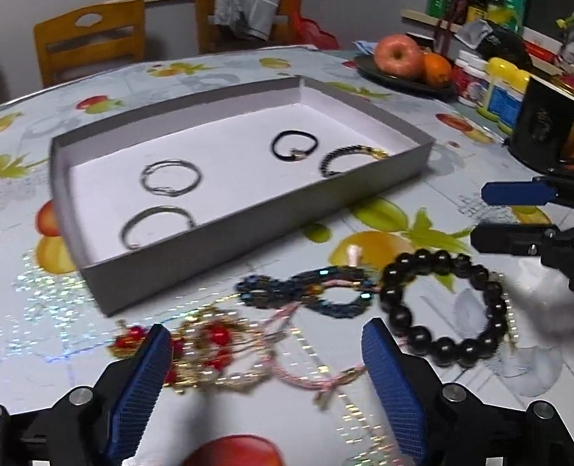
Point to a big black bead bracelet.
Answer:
(447, 308)

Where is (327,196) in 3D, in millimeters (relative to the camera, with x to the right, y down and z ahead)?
(26, -24, 218)

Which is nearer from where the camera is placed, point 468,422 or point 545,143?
point 468,422

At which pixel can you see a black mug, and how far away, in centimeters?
(546, 128), 32.1 centimeters

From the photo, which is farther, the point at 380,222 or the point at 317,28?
the point at 317,28

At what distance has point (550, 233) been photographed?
0.14m

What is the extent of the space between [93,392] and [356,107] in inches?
13.71

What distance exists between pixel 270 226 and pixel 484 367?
0.494ft

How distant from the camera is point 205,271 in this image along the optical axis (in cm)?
18.8

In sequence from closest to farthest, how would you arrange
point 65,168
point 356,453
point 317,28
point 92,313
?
1. point 356,453
2. point 92,313
3. point 65,168
4. point 317,28

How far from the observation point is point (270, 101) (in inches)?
14.80

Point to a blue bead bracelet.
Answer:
(305,292)

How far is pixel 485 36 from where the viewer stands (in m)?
0.50

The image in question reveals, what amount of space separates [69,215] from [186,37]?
1.28 meters

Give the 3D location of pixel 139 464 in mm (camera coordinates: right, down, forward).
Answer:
(-60, 96, 105)

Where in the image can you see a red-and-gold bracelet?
(212, 346)

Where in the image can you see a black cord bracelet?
(295,144)

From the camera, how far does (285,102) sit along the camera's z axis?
38.7cm

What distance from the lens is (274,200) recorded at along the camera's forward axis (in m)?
0.19

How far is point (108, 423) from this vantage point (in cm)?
6.3

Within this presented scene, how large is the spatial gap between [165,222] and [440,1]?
1.17m

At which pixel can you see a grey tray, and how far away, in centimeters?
[257,231], 19.5 centimeters

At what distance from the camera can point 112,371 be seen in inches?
3.17
